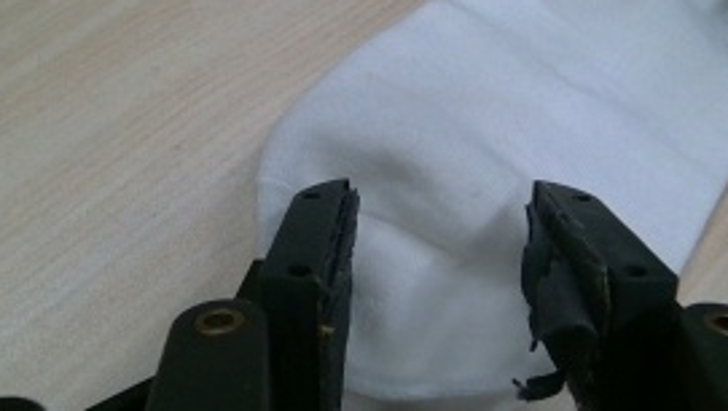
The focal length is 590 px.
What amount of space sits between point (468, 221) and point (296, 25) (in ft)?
0.242

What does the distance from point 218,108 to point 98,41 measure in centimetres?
3.4

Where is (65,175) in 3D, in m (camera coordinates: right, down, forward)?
(-0.062, -0.006, 0.124)

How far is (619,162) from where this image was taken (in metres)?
0.126

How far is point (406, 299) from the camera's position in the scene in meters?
0.100

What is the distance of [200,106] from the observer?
0.135 meters

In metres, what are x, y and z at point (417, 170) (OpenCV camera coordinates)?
(0.010, -0.006, 0.108)

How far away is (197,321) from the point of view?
2.71 inches

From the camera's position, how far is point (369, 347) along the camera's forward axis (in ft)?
0.316

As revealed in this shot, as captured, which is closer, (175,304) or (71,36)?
(175,304)

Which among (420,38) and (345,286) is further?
(420,38)

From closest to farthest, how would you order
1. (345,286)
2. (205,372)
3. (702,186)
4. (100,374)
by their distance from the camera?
(205,372), (345,286), (100,374), (702,186)

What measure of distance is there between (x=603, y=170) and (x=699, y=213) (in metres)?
0.025

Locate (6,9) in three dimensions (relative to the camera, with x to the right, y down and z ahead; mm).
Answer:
(-84, -46, 140)

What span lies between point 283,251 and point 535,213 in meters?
0.045

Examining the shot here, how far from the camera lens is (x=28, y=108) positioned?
0.130 m

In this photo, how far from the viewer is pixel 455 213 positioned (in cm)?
10.5

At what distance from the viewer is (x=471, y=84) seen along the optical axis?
0.126 metres

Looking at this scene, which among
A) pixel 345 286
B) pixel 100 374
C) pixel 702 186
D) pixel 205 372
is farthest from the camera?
pixel 702 186

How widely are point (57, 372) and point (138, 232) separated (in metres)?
0.030

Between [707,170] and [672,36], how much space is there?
1.68 inches

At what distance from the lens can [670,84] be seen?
0.143 m
